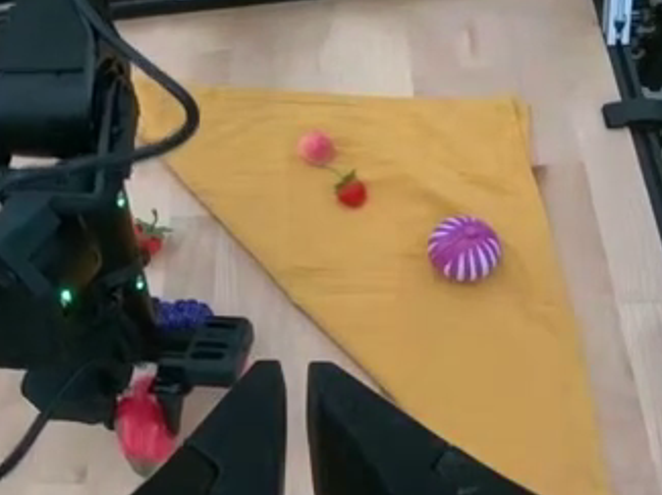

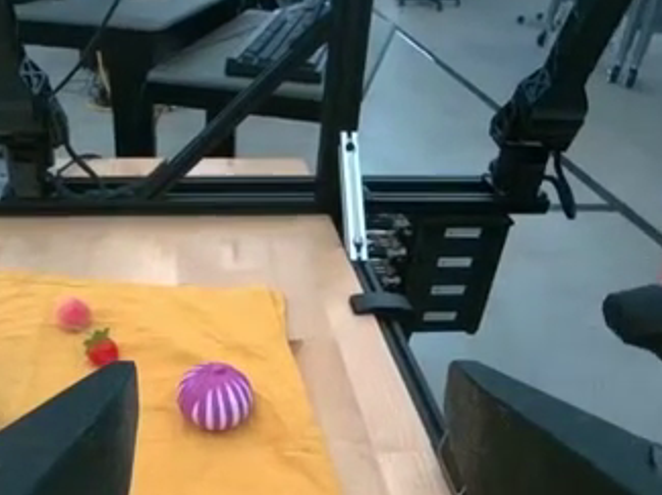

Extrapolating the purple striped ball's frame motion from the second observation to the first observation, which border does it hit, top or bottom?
top
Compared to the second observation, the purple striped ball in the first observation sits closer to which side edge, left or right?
right
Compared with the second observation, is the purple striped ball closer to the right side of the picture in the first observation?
yes
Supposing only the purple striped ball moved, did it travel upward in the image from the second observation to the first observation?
yes
